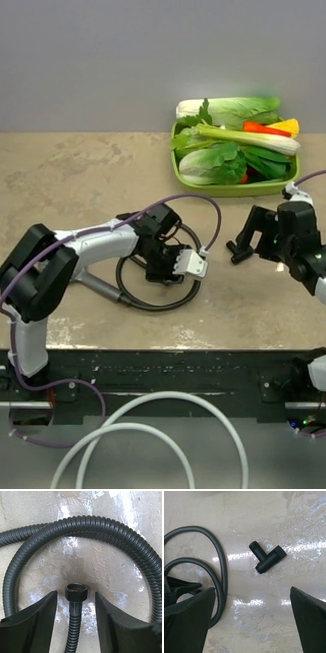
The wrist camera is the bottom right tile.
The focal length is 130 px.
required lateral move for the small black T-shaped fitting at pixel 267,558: right
